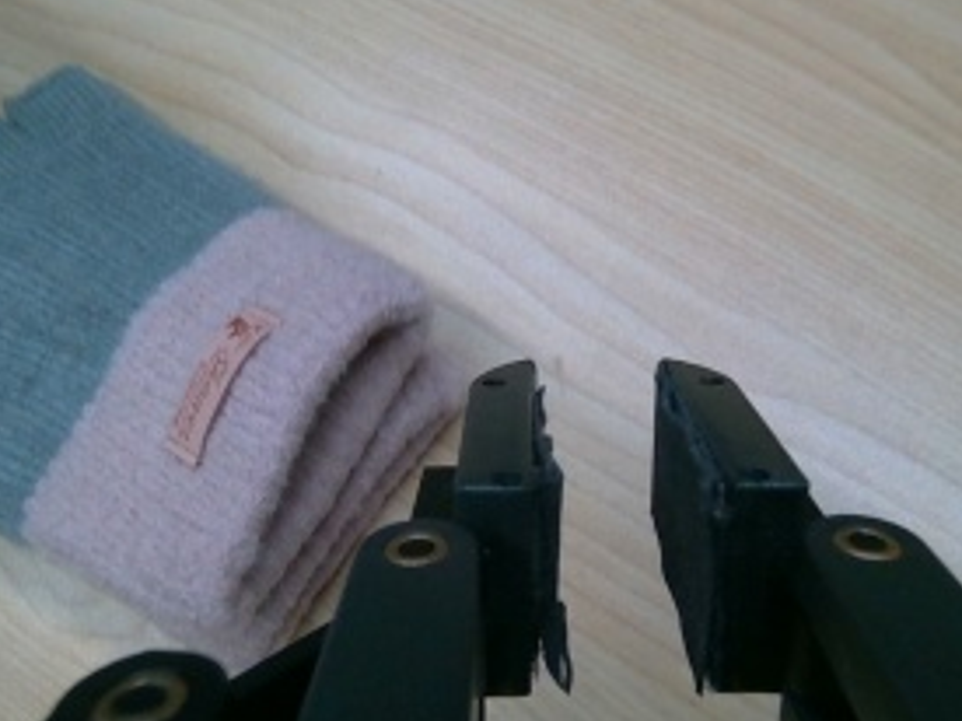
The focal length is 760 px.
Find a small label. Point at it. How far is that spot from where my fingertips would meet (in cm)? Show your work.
Where the fingertips would meet: at (594, 415), depth ~ 11.2 cm
Small label: at (253, 323), depth ~ 14.6 cm
Forward = object depth - fingertip depth = 14.6 - 11.2 = 3.4 cm
Right of the fingertips ~ -6.3 cm
Down from the fingertips ~ -1.6 cm
Total distance = sqrt(forward**2 + right**2 + down**2) = sqrt(3.4**2 + (-6.3)**2 + (-1.6)**2) = 7.3 cm
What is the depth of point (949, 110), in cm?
20.5
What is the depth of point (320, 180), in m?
0.208
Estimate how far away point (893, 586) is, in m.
0.063
